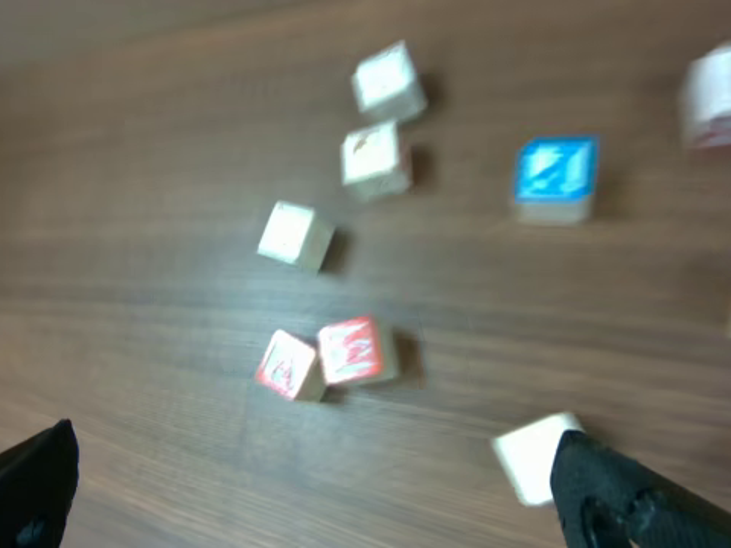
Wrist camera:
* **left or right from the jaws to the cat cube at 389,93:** right
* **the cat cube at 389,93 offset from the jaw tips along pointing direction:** 9.0 inches
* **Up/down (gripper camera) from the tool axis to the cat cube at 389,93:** up
